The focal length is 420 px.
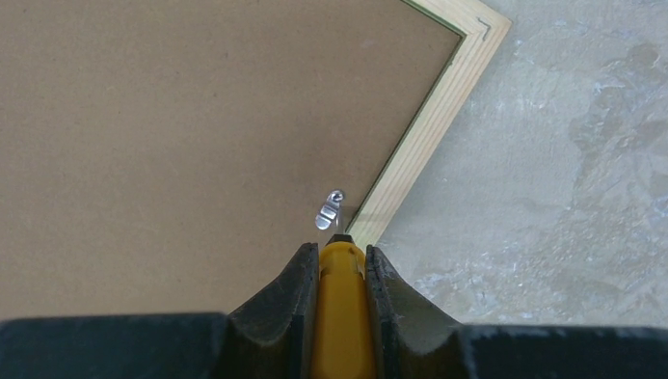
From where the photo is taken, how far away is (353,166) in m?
0.212

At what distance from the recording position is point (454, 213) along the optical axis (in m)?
0.222

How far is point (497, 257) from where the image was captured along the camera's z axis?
8.85 inches

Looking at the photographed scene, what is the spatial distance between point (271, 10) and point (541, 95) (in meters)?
0.139

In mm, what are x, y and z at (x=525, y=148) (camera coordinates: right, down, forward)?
(98, -21, 210)

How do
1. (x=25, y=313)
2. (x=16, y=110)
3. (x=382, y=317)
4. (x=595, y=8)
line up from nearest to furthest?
1. (x=382, y=317)
2. (x=595, y=8)
3. (x=16, y=110)
4. (x=25, y=313)

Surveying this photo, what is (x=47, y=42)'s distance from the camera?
21.3 cm

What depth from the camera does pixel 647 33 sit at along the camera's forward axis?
192 millimetres

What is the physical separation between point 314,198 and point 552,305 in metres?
0.145

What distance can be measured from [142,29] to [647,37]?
0.805 feet

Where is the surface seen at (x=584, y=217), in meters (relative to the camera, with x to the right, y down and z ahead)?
(0.132, 0.015, 0.215)

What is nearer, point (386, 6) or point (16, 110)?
point (386, 6)

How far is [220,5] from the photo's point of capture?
7.89 inches

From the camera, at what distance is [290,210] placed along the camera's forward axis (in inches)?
8.67

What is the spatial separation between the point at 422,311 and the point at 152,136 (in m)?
0.180

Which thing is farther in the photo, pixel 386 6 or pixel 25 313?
pixel 25 313

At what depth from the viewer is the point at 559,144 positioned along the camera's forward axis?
0.682ft

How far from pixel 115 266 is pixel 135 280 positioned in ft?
0.044

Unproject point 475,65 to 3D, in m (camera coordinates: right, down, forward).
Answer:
(0.065, -0.057, 0.187)

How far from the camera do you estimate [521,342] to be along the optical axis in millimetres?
33

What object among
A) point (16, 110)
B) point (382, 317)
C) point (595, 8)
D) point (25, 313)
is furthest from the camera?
point (25, 313)

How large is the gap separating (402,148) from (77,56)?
0.555ft
